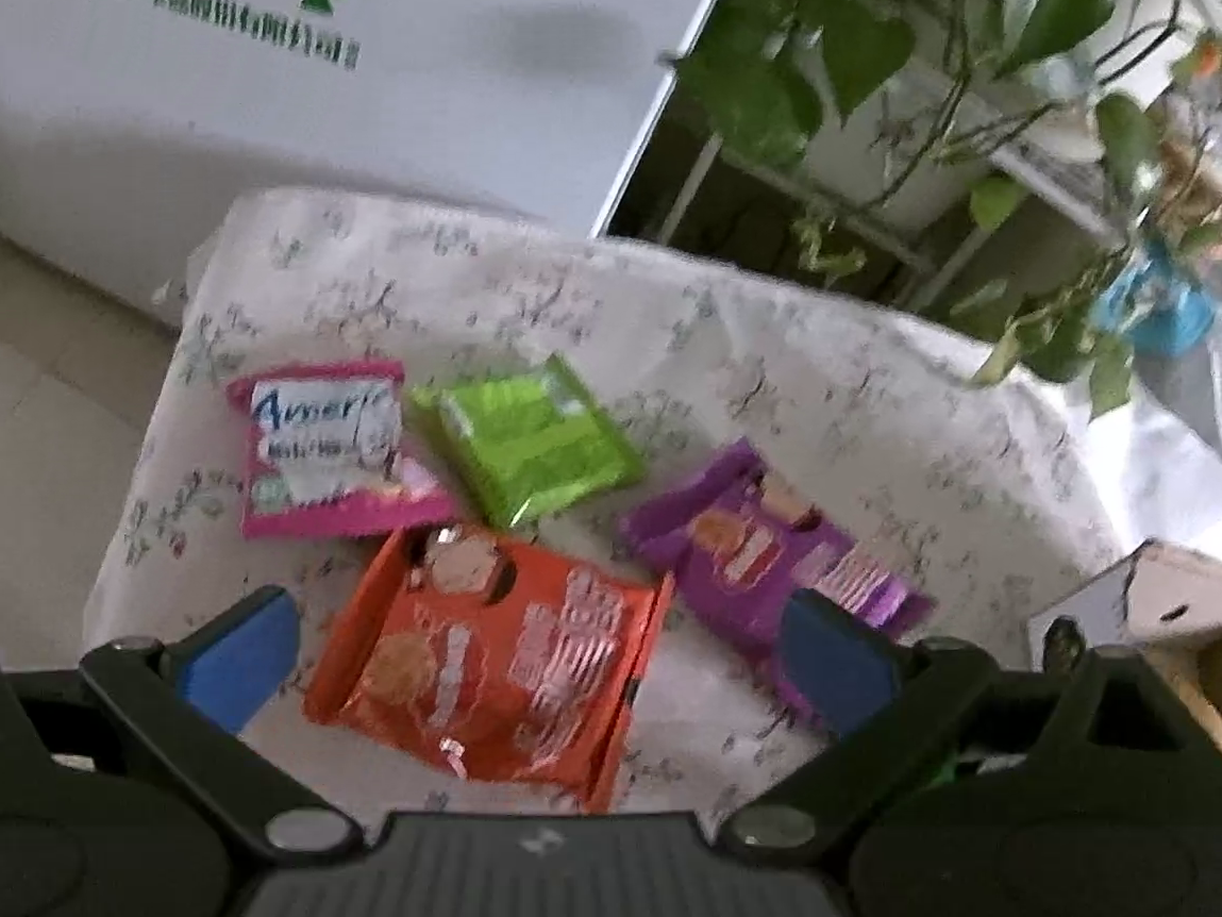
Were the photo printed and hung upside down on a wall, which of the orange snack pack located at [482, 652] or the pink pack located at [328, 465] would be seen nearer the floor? The pink pack
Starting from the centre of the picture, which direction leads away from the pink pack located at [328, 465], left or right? Right
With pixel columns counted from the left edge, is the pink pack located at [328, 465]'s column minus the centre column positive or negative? Negative
